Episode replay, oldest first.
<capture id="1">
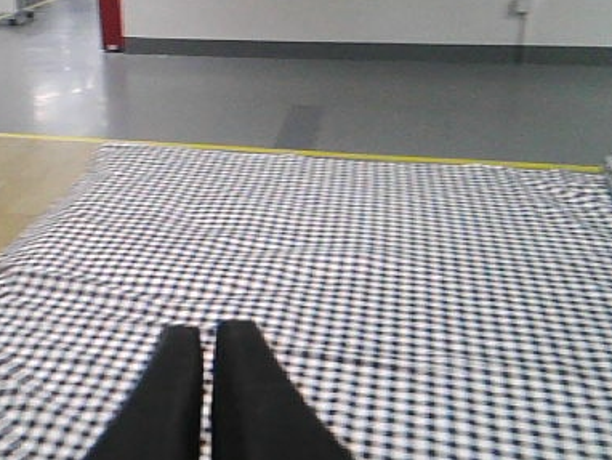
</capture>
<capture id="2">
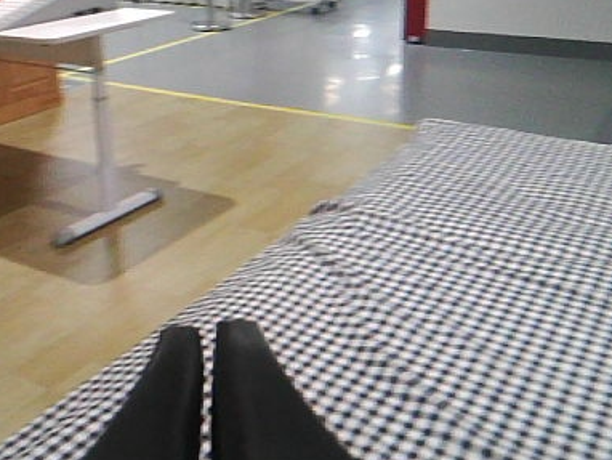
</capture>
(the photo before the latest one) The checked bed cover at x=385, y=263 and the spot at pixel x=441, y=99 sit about 2.8 m from each other.
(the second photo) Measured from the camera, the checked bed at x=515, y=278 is 1.2 m away.
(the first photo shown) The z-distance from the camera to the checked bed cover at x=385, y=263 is 1.2 m.
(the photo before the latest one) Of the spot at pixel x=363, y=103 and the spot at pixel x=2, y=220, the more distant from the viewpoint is the spot at pixel x=363, y=103.
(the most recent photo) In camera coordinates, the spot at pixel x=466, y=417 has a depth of 0.9 m.
